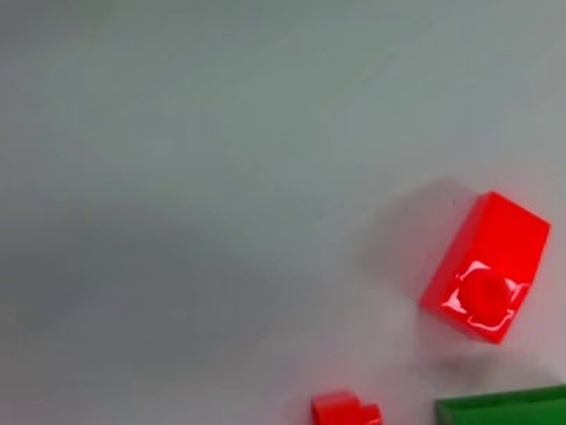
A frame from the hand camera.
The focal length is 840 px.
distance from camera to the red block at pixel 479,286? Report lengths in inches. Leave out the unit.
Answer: 7.3
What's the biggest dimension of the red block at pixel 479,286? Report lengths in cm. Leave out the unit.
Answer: 3.1
